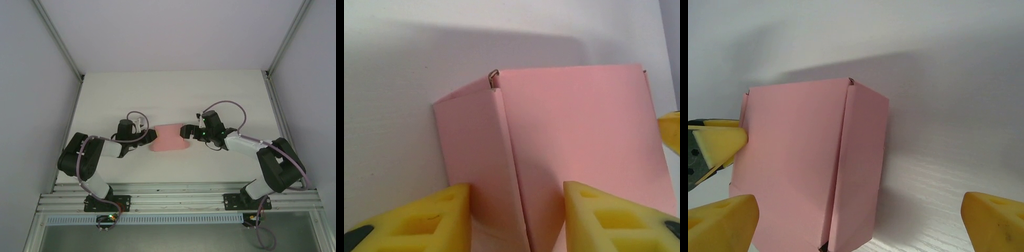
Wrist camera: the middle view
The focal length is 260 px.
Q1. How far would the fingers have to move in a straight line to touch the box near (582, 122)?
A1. That's about 4.6 centimeters.

